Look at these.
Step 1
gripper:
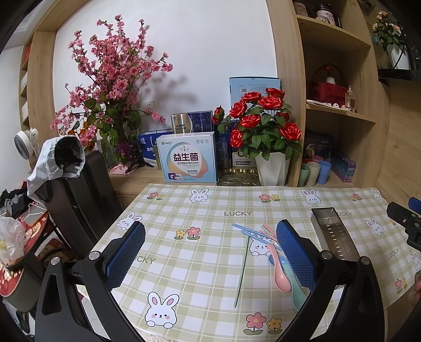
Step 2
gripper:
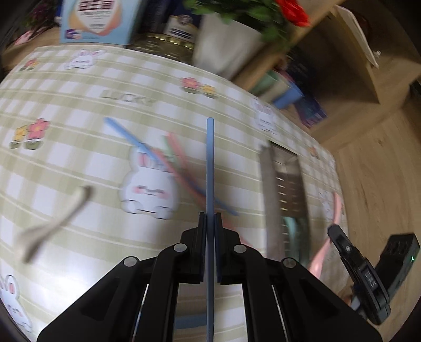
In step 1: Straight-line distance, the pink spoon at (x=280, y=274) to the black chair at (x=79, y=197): 30.8 inches.
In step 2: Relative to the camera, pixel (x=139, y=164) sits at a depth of 7.5 inches.
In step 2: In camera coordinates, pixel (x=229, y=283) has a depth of 2.7 inches.
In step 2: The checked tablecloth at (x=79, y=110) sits 6.7 inches from the camera.
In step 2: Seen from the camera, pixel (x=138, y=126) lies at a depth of 8.2 inches.
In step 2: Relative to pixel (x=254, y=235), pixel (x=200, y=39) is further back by 2.5 inches.
